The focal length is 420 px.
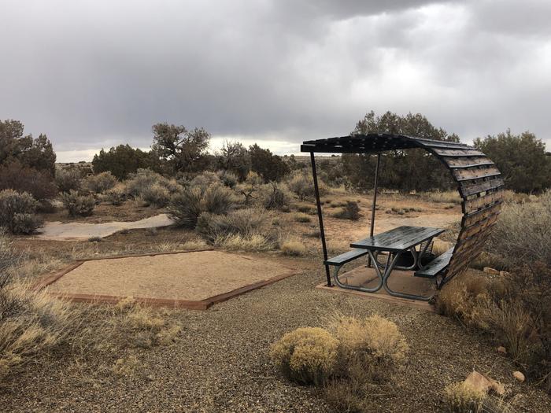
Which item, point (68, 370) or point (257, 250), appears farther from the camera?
point (257, 250)

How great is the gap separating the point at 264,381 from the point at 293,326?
1159 mm

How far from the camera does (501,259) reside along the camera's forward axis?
7.35 metres

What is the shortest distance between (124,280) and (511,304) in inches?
200

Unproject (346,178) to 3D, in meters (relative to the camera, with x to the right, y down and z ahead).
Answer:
(5.02, -1.99, 29.72)

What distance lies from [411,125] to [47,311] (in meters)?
24.3

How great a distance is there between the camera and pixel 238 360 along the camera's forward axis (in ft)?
11.8

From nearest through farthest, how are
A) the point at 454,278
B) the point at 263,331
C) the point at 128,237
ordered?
the point at 263,331 → the point at 454,278 → the point at 128,237

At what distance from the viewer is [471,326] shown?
420 centimetres

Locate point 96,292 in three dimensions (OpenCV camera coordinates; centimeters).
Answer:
(-240, 115, 567)

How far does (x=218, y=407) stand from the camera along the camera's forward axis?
113 inches

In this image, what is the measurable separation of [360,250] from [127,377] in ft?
14.5

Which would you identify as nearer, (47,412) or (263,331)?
(47,412)

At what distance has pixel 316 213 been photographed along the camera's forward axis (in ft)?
54.7

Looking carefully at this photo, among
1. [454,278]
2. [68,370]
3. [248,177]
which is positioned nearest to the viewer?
[68,370]

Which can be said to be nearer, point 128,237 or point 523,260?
point 523,260

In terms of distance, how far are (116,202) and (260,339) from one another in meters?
16.6

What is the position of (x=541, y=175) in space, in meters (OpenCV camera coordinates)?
(14.17, -1.64, 22.52)

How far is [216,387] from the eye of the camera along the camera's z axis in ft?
10.3

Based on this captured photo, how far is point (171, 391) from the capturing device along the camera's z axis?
3096 mm

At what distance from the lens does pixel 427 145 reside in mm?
4336

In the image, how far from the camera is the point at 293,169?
1526 inches

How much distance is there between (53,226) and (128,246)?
525 cm
